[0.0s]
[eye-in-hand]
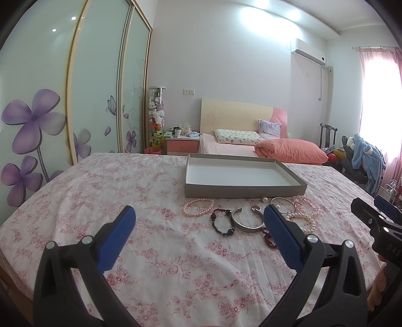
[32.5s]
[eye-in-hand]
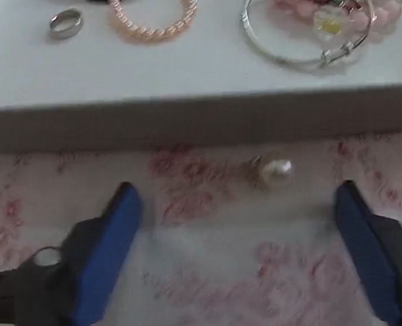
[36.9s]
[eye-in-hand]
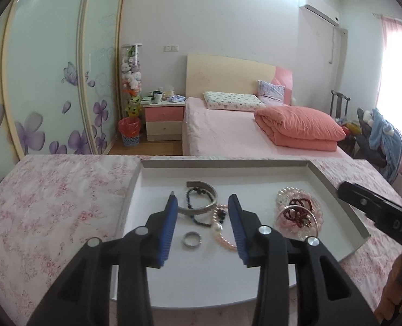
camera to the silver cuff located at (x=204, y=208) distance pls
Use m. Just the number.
0.205
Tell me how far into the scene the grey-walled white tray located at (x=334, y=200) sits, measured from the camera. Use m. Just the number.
0.214
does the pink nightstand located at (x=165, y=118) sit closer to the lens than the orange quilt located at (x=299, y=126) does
no
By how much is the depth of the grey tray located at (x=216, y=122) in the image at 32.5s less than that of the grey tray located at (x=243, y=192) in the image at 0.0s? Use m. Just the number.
0.215
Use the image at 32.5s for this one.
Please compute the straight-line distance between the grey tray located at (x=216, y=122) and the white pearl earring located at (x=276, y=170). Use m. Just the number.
0.027
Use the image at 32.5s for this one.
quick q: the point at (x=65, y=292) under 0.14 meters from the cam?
yes
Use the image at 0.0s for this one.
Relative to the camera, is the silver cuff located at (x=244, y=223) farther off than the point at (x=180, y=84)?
no
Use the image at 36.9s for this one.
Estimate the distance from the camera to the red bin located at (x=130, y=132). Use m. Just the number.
1.692
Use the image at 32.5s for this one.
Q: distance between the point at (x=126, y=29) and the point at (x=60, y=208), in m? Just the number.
0.098
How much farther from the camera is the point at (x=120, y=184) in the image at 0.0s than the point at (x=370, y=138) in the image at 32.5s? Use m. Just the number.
0.228
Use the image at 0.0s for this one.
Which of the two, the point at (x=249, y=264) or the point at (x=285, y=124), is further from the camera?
point at (x=285, y=124)
